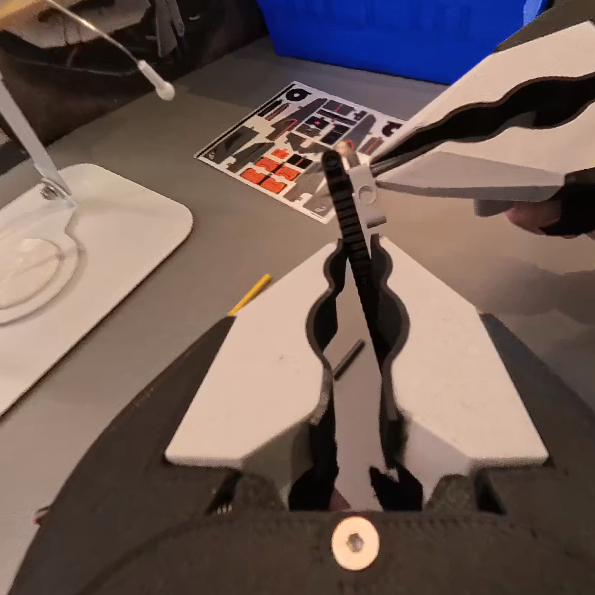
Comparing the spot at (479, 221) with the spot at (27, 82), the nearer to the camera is the spot at (479, 221).
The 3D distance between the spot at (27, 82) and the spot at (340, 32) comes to 30 centimetres.
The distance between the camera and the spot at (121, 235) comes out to 33 centimetres.
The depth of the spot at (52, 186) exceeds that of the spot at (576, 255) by 9 centimetres.
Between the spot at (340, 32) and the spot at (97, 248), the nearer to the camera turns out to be the spot at (97, 248).
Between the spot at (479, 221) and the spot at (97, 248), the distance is 30 centimetres.
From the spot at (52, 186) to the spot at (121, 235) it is 7 centimetres.
